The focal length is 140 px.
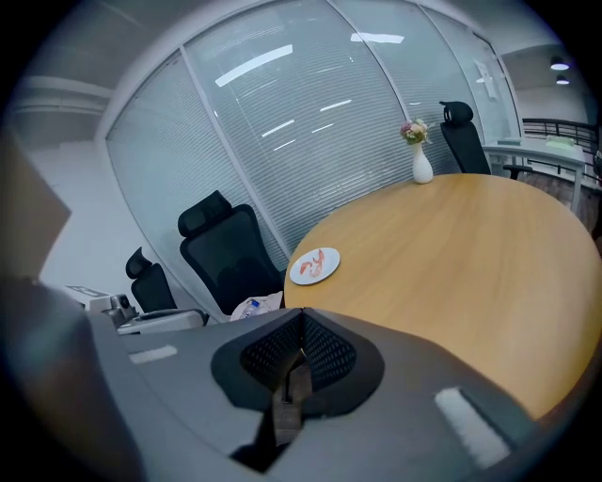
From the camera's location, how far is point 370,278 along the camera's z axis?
0.915 ft

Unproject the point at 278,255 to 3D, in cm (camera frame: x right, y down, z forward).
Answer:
(-16.5, 11.5, 97.3)

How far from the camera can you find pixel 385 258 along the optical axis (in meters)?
0.304

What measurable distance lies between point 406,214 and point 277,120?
0.786 metres

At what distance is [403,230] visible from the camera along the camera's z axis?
1.162ft

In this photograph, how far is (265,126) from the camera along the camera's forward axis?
2.145ft

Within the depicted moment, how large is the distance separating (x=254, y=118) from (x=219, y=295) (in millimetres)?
1064

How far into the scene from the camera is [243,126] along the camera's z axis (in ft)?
2.120

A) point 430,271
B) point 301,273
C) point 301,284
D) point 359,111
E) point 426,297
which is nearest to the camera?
point 426,297

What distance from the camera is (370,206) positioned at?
61.1cm

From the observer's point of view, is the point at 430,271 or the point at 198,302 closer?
the point at 430,271

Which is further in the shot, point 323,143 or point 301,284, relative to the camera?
point 323,143

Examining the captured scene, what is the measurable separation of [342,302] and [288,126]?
33.64 inches

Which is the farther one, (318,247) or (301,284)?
(318,247)

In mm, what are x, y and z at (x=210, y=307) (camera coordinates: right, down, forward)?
(-935, 692, 1209)

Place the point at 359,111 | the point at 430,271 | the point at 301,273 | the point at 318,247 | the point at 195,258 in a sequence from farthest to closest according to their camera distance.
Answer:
1. the point at 195,258
2. the point at 359,111
3. the point at 318,247
4. the point at 301,273
5. the point at 430,271

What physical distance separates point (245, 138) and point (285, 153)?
0.248m

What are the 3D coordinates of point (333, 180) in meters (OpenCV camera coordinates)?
(0.180, -0.343, 0.784)

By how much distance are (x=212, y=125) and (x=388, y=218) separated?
41.25 inches

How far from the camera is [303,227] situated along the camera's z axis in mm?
904

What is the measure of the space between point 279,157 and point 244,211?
365 millimetres

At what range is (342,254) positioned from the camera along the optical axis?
1.299 ft

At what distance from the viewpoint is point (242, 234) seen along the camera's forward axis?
0.773 meters
